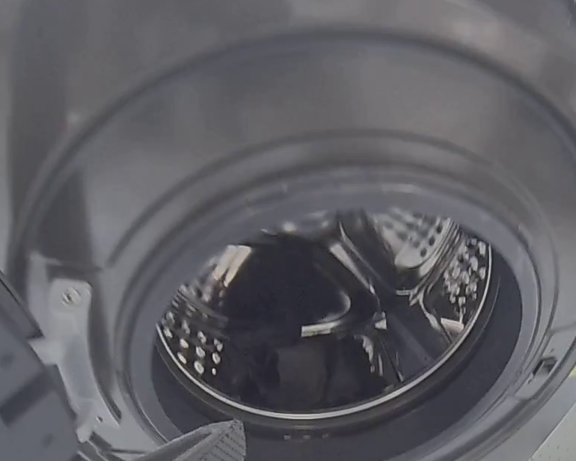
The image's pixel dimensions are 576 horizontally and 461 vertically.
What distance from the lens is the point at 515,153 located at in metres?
0.19

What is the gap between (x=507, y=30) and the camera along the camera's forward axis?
0.15m

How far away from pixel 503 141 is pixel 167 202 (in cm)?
18.1

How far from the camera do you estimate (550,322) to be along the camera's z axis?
27.4cm

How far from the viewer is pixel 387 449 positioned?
36.0 centimetres

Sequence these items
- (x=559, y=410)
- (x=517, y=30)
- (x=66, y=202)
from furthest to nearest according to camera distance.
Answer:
(x=559, y=410)
(x=66, y=202)
(x=517, y=30)

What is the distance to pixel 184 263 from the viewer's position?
0.700ft

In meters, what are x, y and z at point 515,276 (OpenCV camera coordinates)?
(0.160, 0.034, 0.245)

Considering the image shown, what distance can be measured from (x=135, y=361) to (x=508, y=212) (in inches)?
10.01

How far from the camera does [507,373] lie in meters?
0.30

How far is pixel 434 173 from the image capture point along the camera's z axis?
19.8cm

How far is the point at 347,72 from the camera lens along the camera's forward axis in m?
0.17

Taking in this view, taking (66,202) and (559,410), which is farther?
(559,410)

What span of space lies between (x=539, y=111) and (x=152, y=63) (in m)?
0.19

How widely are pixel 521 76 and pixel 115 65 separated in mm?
192

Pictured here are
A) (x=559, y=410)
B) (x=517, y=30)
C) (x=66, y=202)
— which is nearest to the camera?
(x=517, y=30)

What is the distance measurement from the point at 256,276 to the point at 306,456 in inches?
10.72

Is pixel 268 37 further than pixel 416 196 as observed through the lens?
No

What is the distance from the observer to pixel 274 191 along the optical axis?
198 mm

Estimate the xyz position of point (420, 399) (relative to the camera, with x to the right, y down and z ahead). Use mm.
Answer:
(134, 184, 382)

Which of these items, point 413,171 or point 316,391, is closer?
point 413,171

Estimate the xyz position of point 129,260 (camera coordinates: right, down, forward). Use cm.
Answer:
(-8.6, 1.6, 21.4)

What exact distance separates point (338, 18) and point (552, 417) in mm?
463
